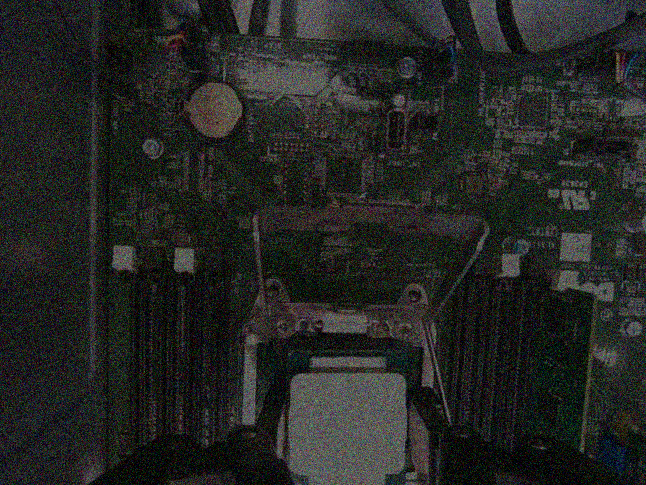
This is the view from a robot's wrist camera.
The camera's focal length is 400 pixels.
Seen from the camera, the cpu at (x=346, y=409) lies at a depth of 14.5 cm.
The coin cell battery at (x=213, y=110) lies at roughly 14.5 cm from the camera.
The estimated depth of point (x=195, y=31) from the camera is 13.4 cm.
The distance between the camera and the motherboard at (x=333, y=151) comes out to 15.5 cm.
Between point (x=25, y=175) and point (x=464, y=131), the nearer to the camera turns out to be point (x=25, y=175).
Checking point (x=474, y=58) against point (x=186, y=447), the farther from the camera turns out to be point (x=474, y=58).
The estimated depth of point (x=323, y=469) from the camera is 14.7 cm.
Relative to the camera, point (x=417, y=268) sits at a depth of 16.0 cm.
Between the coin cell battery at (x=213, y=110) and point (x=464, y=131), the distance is 9.7 cm.
